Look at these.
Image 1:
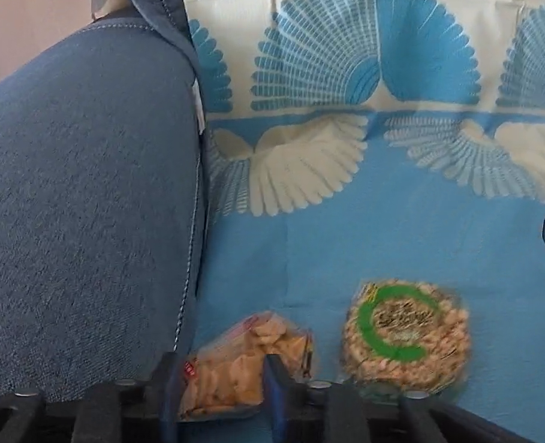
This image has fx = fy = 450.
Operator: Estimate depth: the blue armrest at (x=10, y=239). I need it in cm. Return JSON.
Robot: {"value_cm": 14.2}
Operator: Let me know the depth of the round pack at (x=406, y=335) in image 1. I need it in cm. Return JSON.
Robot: {"value_cm": 24.8}
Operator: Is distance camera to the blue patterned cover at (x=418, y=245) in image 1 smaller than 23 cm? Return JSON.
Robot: {"value": false}
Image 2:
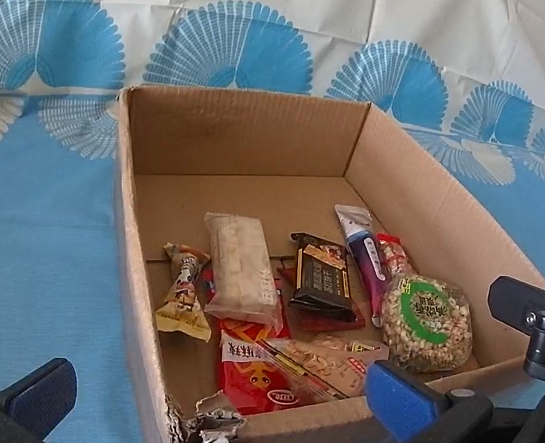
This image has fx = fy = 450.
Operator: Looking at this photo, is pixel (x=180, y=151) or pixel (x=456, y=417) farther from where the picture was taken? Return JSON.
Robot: {"value": "pixel (x=180, y=151)"}
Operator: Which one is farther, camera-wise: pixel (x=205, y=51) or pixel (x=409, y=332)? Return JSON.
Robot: {"value": "pixel (x=205, y=51)"}
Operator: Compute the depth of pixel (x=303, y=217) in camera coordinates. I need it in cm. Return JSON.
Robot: {"value_cm": 46.5}
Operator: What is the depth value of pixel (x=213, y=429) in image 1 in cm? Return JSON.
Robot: {"value_cm": 23.7}
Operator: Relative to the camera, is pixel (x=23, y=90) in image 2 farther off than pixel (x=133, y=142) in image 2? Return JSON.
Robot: {"value": true}
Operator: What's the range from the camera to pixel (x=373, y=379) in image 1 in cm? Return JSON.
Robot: {"value_cm": 23.3}
